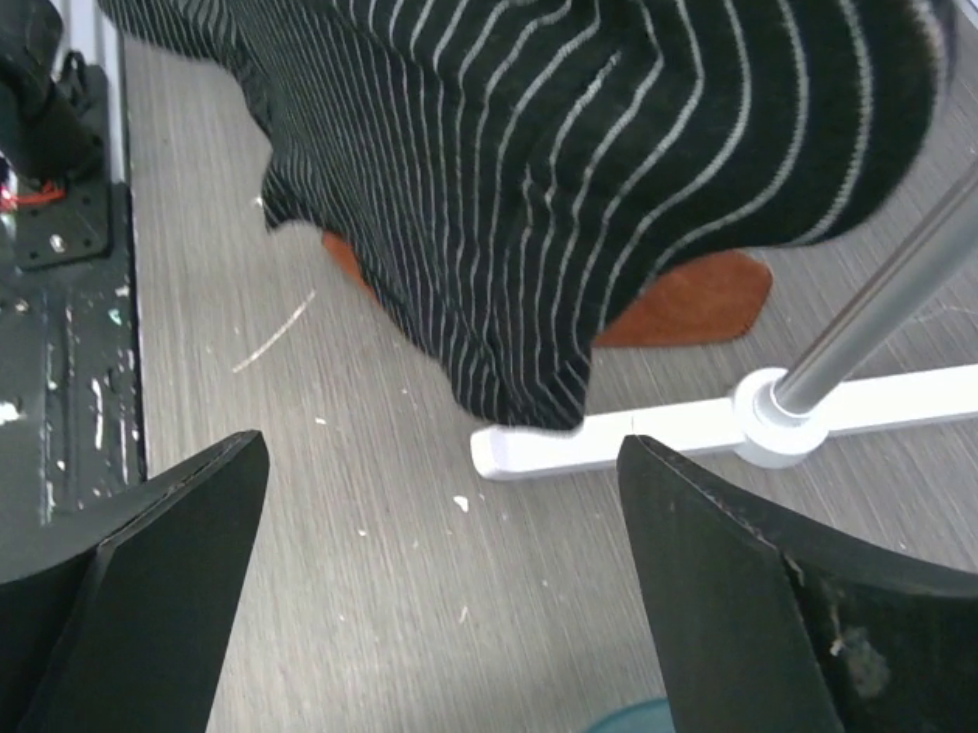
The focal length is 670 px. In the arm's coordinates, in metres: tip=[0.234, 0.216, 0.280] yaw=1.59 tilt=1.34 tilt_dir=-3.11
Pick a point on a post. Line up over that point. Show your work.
Post: at (919, 252)
Going straight down, the gripper lands at: (451, 605)
Error right in the picture ≈ 0.185 m
Error up in the picture ≈ 0.105 m
Picture right, in the arm's axes = (cos(yaw), sin(yaw)) = (cos(1.59), sin(1.59)) = (-0.019, 1.000)
Picture up, in the arm's axes = (-sin(yaw), cos(yaw)) = (-1.000, -0.019)
Move = error right × picture right + error up × picture up = 0.185 × (-0.019, 1.000) + 0.105 × (-1.000, -0.019) = (-0.109, 0.183) m
New position = tip + move = (0.234, 0.216) + (-0.109, 0.183) = (0.125, 0.399) m
Distance to move = √((-0.109)² + 0.183²) = 0.213 m
Lined up before the move (within 0.02 m)? 0.213 ≥ 0.02, so no
